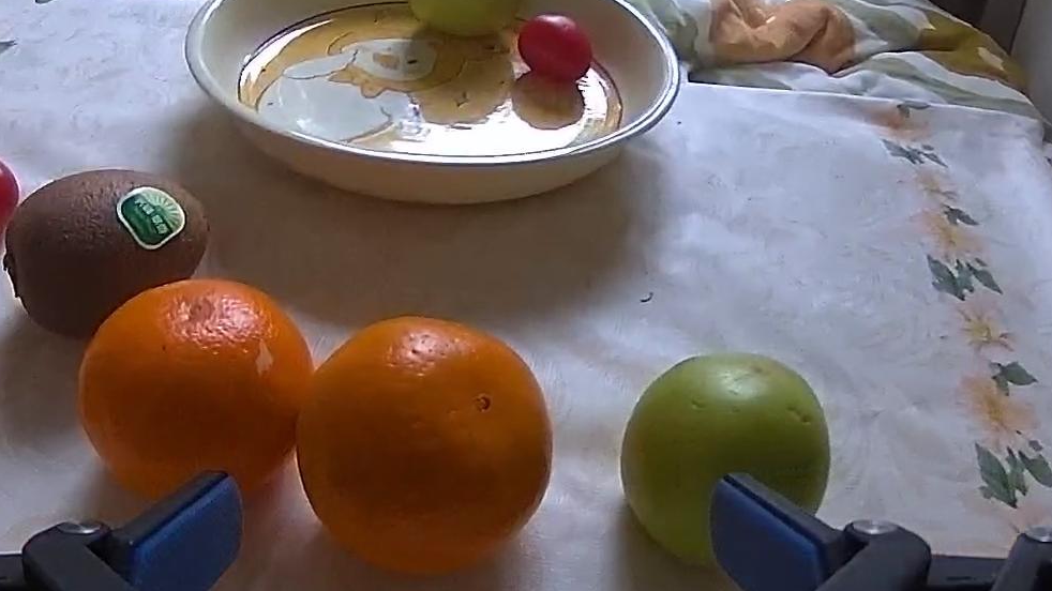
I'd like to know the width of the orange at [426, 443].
2.1 inches.
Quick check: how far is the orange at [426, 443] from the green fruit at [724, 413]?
2.6 inches.
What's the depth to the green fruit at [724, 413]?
6.7 inches.
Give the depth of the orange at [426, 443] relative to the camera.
6.2 inches.
